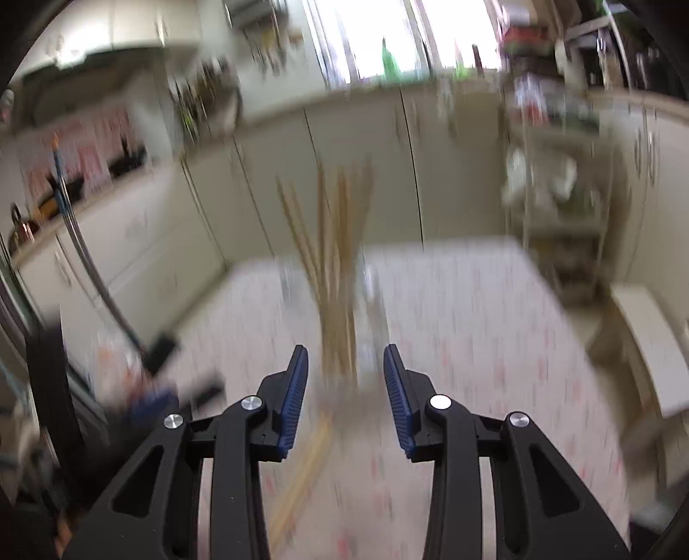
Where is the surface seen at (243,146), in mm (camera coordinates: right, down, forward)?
(-460, -631, 993)

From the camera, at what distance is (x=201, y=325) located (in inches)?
14.59

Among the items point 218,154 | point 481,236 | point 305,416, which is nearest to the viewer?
point 305,416

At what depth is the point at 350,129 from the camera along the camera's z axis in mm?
857

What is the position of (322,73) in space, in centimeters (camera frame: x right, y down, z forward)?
(-13.9, -123.4, 114.2)

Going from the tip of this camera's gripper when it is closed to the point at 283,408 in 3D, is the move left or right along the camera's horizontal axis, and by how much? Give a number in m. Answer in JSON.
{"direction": "left", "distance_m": 0.022}

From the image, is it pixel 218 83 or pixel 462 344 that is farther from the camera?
pixel 218 83

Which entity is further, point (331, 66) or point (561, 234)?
point (331, 66)

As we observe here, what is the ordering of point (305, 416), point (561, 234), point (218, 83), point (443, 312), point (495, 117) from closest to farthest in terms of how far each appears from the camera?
point (305, 416) → point (443, 312) → point (495, 117) → point (561, 234) → point (218, 83)

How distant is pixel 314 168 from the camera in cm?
99.2

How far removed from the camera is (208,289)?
1.36m

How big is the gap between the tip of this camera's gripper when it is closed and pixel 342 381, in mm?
123

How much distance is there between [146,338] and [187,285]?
36.9 centimetres

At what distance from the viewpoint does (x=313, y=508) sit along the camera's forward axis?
0.15 meters

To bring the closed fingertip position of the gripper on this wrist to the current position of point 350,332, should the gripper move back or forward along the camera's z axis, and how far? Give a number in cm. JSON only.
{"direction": "forward", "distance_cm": 8.4}

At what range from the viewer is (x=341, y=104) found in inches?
31.69

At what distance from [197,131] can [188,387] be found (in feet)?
5.83

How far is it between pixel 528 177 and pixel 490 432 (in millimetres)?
776

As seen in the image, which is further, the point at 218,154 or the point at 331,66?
the point at 331,66

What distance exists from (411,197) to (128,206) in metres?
1.22

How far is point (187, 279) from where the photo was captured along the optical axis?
1205mm

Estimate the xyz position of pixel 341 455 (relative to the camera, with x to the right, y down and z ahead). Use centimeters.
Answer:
(-0.4, 13.5, 18.5)

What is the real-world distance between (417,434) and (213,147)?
4.474ft

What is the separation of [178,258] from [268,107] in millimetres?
1061

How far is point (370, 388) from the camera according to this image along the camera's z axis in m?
0.24

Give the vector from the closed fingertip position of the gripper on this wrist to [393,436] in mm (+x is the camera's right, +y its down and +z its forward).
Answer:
(38, 84, 61)

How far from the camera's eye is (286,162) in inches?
39.52
